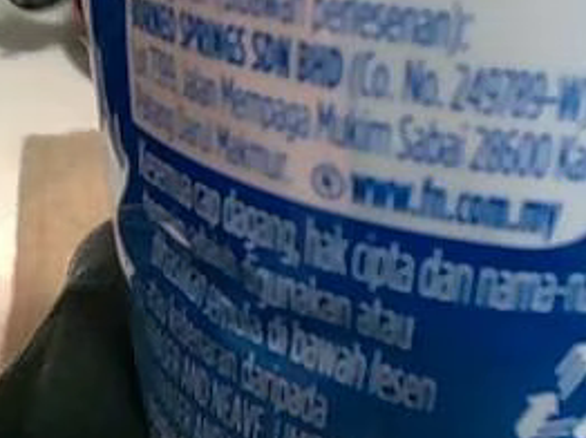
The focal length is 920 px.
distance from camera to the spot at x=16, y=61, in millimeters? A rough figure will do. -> It's 459 mm away.
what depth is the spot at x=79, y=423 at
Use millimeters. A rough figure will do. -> Looks like 63 mm.
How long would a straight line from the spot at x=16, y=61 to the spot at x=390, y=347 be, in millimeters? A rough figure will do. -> That's roughly 440 mm.
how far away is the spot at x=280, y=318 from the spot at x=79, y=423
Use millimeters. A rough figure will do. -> It's about 18 mm.
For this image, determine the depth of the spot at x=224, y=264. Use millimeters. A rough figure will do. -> Somewhere near 57 mm.
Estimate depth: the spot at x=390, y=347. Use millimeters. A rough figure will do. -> 54 mm from the camera.
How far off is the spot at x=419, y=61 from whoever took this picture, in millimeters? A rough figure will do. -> Roughly 51 mm.
